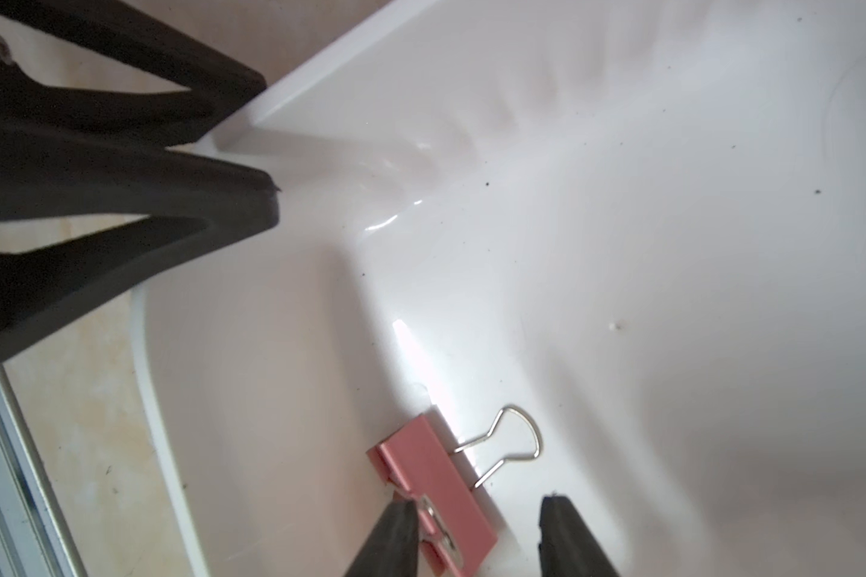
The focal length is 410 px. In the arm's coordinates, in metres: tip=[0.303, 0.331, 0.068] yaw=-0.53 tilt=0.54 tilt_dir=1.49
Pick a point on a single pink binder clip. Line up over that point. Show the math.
Single pink binder clip: pixel (437, 491)
Spot straight below the gripper: (512, 453)
Offset right in the image ≈ -0.025 m
Offset up in the image ≈ -0.011 m
Image right, in the arm's axes = (cos(yaw), sin(yaw)) = (cos(-0.53), sin(-0.53)) = (0.863, -0.506)
Image up, in the arm's axes = (-sin(yaw), cos(yaw)) = (0.506, 0.863)
Move = offset right · image right + offset up · image up = -0.025 · (0.863, -0.506) + (-0.011) · (0.506, 0.863) = (-0.027, 0.003) m
Target = tip + move = (0.303, 0.331) + (-0.027, 0.003) = (0.276, 0.334) m
Distance to move = √((-0.027)² + 0.003²) = 0.027 m
Lined up to begin with (within 0.02 m)? 0.027 ≥ 0.02, so no
